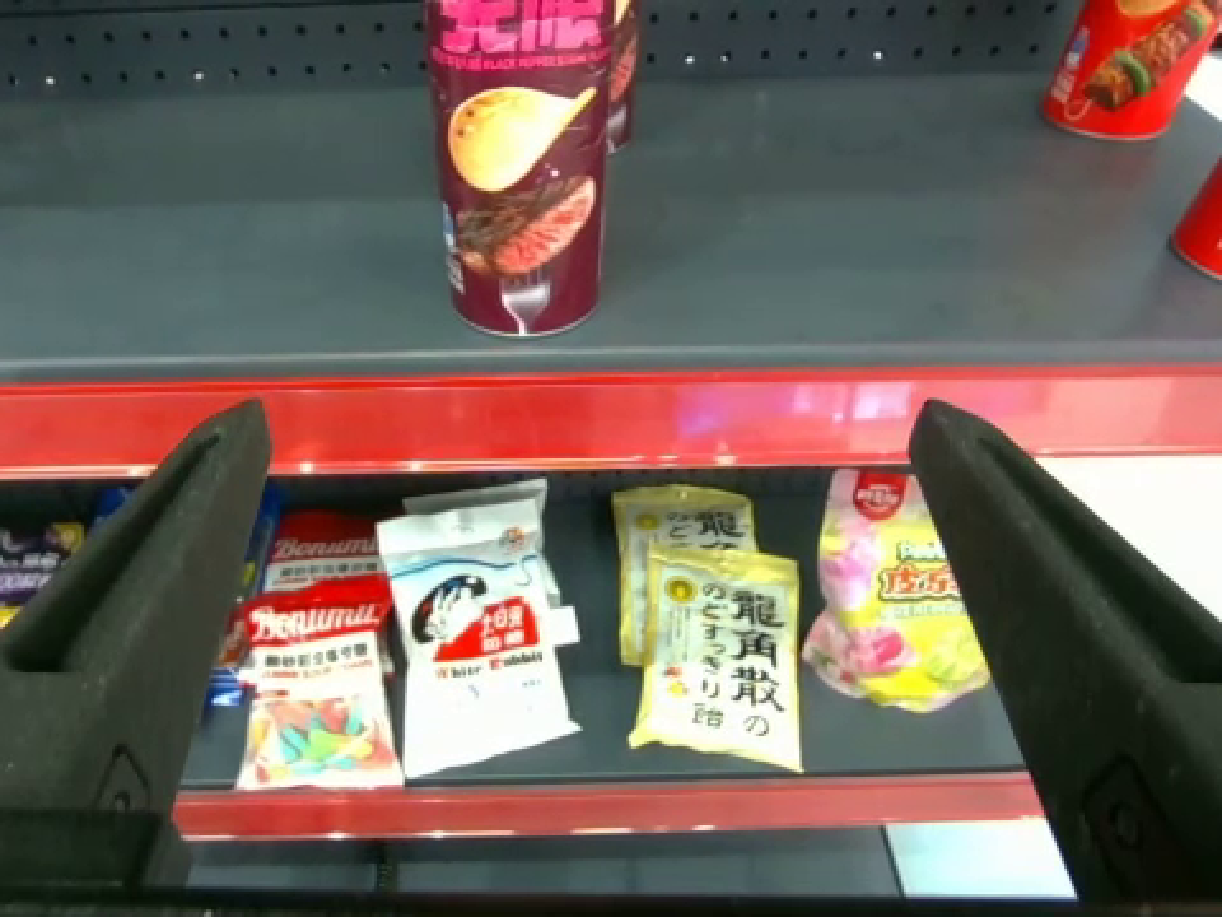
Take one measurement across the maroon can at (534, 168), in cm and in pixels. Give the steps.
Actual span ≈ 6.0 cm
Edge pixels: (439, 168), (604, 168)
Apparent span = 604 - 439 = 165 px
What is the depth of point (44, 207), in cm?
44.6
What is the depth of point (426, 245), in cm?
40.4
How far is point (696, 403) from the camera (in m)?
0.334
